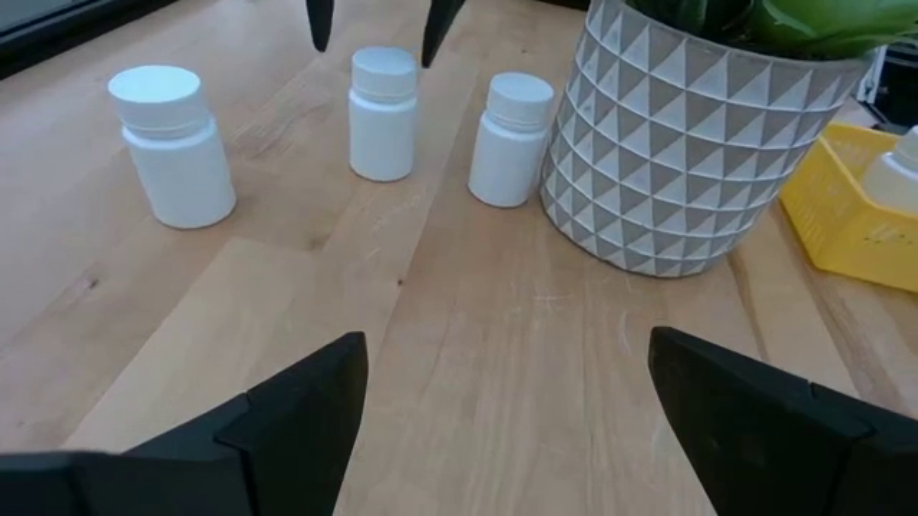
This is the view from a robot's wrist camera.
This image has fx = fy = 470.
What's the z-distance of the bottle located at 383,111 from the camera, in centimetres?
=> 25 centimetres
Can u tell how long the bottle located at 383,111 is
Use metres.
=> 0.08 metres
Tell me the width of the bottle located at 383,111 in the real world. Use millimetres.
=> 39 millimetres
